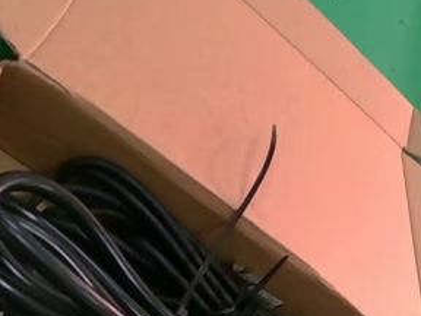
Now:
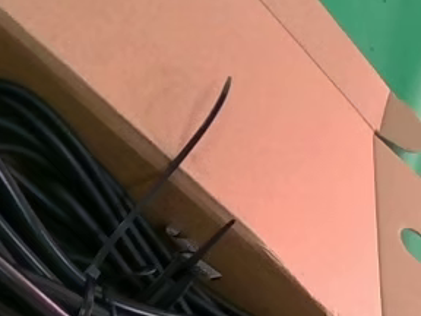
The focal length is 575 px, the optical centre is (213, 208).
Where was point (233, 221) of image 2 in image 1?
[287, 255]
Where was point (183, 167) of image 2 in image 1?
[245, 215]
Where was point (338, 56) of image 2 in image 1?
[363, 82]
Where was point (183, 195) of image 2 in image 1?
[246, 238]
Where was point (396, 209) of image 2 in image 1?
out of view
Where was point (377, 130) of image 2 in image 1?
[405, 147]
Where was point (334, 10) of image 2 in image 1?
[355, 39]
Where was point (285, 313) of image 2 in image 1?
out of view
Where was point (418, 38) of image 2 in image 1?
out of view
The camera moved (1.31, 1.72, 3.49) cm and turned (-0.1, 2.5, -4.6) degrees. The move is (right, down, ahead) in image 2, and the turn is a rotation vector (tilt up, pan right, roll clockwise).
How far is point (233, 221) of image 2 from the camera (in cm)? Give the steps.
Same point in image 1: (287, 255)
Lens distortion: small
Corrected for the turn = (287, 255) rotated by (0.1, -2.5, 4.6) degrees = (258, 259)
Disparity in y = 259 - 221 = 38 px
Pixels from centre = 259 - 208 = 51 px
Depth = (focal length * move down - pixels from centre * move ahead) / disparity = (575 * 1.72 - 51 * 3.49) / 38 = (989 - 177.99) / 38 = 811.01 / 38 = 21.3 cm
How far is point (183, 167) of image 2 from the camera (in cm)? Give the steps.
Same point in image 1: (245, 215)
Lens distortion: small
Corrected for the turn = (245, 215) rotated by (0.1, -2.5, 4.6) degrees = (219, 216)
Disparity in y = 216 - 167 = 49 px
Pixels from centre = 216 - 208 = 8 px
Depth = (focal length * move down - pixels from centre * move ahead) / disparity = (575 * 1.72 - 8 * 3.49) / 49 = (989 - 27.92) / 49 = 961.08 / 49 = 19.6 cm
